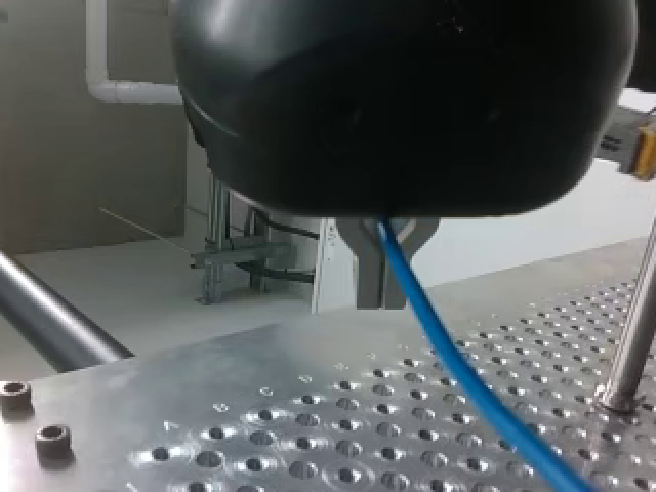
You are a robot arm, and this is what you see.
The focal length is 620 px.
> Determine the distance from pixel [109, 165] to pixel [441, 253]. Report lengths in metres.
approximately 1.526 metres
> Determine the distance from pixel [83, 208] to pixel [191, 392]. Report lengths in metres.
approximately 2.389 metres
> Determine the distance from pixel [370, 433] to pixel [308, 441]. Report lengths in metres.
approximately 0.022 metres
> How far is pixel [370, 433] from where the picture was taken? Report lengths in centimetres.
approximately 21.2 centimetres
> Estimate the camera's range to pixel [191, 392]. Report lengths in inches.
approximately 8.8 inches
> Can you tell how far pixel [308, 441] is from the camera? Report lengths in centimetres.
approximately 20.3 centimetres
